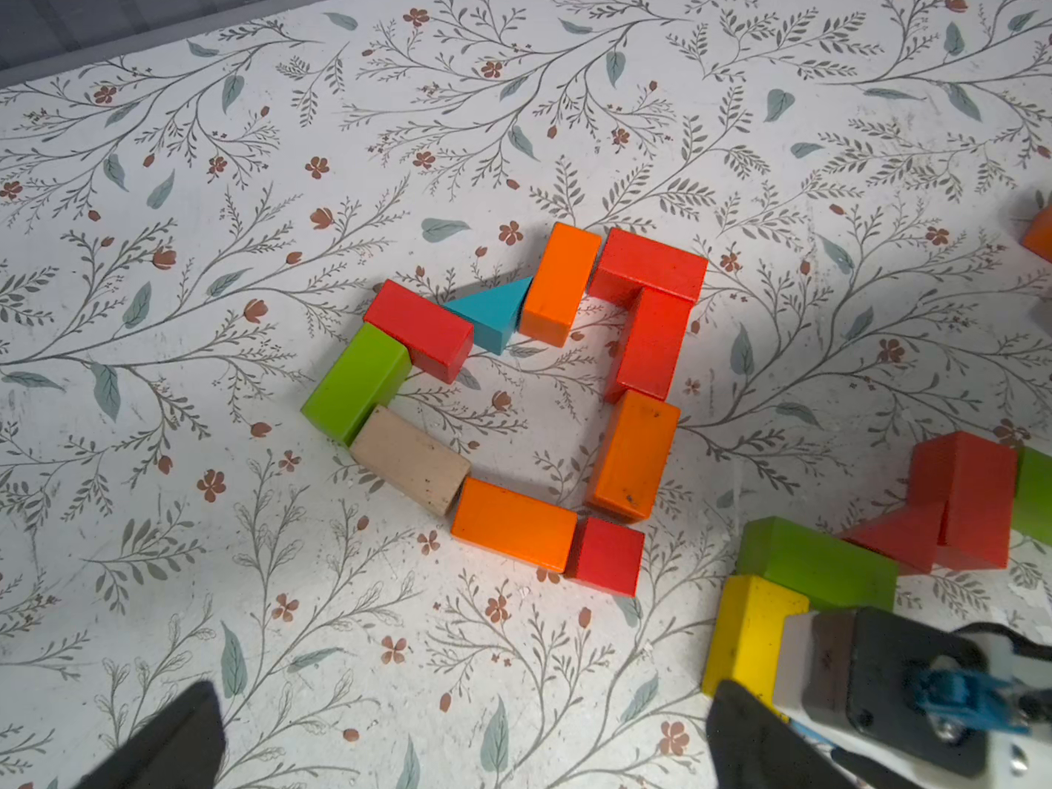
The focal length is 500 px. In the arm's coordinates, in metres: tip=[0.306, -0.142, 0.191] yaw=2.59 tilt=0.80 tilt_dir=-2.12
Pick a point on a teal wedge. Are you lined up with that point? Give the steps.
Teal wedge: pixel (490, 318)
Going straight down, the gripper lands at: (465, 642)
Gap right in the image ≈ 0.015 m
Gap up in the image ≈ 0.161 m
Image right, in the arm's axes = (cos(yaw), sin(yaw)) = (cos(2.59), sin(2.59)) = (-0.852, 0.524)
Image up, in the arm's axes = (-sin(yaw), cos(yaw)) = (-0.524, -0.852)
Move = gap right × image right + gap up × image up = 0.015 × (-0.852, 0.524) + 0.161 × (-0.524, -0.852) = (-0.097, -0.129) m
New position = tip + move = (0.306, -0.142) + (-0.097, -0.129) = (0.209, -0.271) m
Distance to move = √((-0.097)² + (-0.129)²) = 0.161 m
Lined up (within 0.02 m)? 0.161 ≥ 0.02, so no
